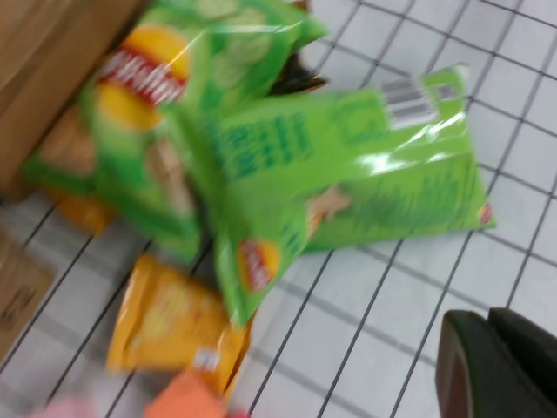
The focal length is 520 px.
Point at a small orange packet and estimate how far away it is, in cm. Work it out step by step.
Location: (175, 323)
Opposite edges: (119, 309), (246, 352)
Span in the image = sqrt((246 - 119)^2 + (352 - 309)^2) = 134 px
True span: about 8.4 cm
Distance from the camera = focal length * true span / span in the image = 520 * 8.4 / 134 = 32.6 cm
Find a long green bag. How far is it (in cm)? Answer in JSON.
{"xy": [348, 166], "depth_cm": 30.1}
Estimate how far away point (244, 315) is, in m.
0.312
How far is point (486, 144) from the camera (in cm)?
39.0
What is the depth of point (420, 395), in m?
0.328
